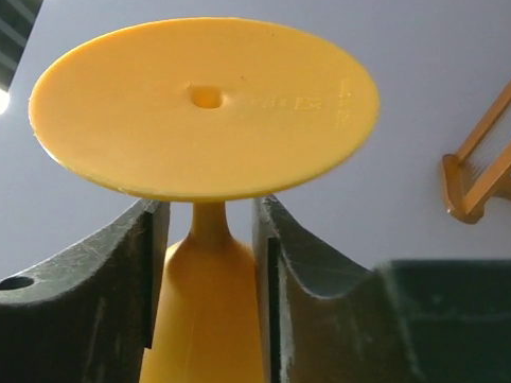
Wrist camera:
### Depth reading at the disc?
approx. 0.096 m

